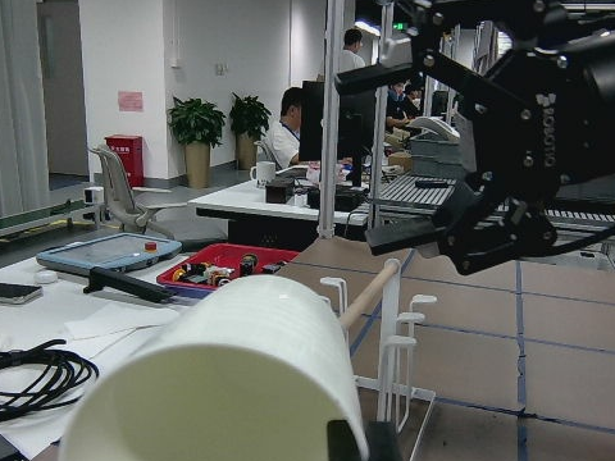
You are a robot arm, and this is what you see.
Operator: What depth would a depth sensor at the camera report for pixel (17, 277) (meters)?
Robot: around 1.35 meters
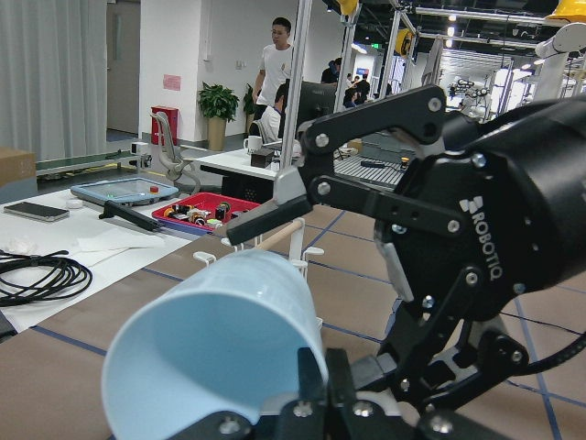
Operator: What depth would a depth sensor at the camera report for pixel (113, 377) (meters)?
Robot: around 0.15 meters
